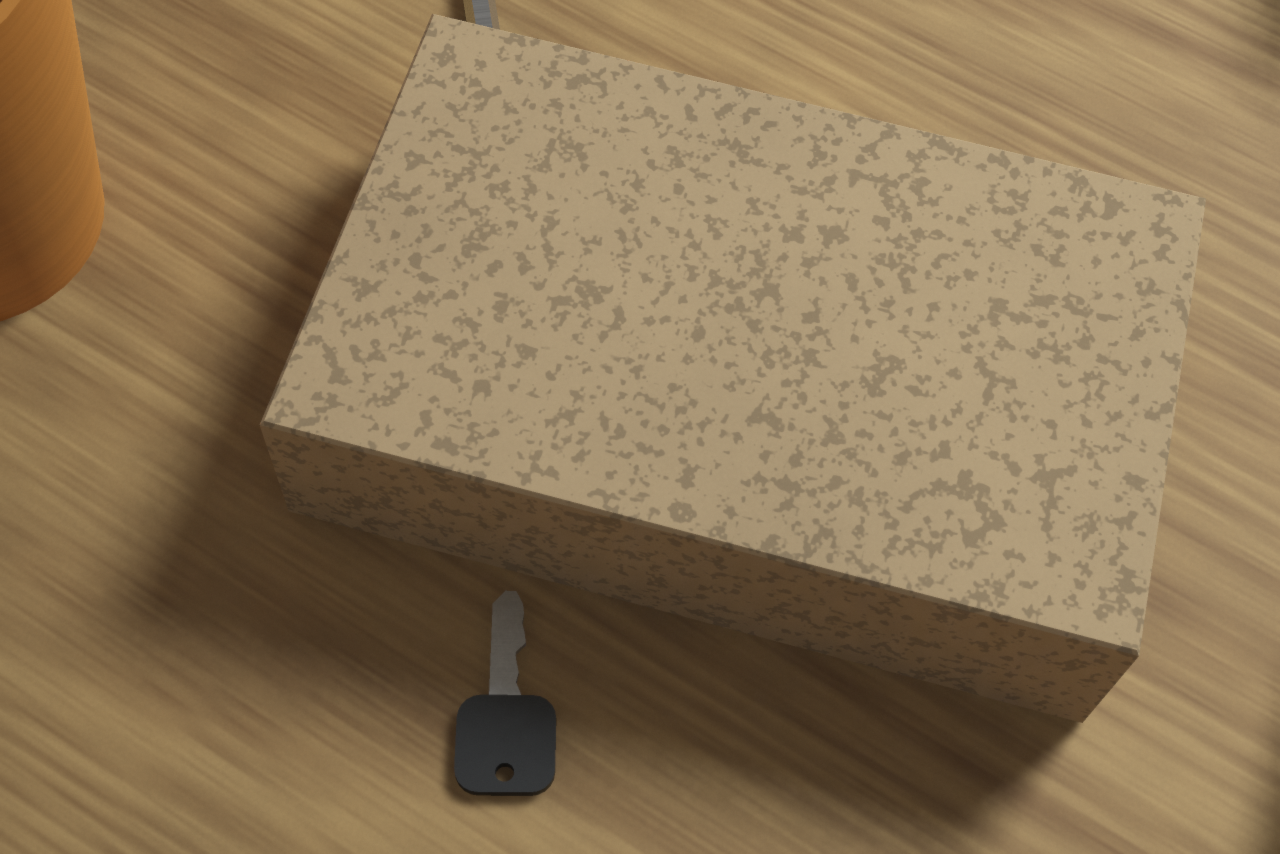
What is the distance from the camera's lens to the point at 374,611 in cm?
38.4

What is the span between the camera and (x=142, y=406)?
0.405 m

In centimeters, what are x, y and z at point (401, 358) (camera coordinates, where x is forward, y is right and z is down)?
(36.4, -4.9, -1.4)

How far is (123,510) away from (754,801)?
15.3 cm

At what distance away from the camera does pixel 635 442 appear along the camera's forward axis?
357mm

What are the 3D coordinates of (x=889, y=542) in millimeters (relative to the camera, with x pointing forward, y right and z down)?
(349, 49, 23)

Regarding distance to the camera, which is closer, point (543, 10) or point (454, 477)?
point (454, 477)

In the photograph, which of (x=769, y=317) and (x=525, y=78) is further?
(x=525, y=78)

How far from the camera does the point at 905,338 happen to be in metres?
0.370

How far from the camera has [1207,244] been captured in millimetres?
436

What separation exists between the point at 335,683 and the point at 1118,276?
189 millimetres

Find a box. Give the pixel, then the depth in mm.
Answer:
(751, 366), 366 mm

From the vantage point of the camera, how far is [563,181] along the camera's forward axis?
1.264 feet

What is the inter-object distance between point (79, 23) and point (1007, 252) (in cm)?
24.5

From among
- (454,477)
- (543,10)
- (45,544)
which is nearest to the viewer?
(454,477)

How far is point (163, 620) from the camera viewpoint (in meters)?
0.382

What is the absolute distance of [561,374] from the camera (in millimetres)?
363

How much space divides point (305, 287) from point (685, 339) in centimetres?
10.5
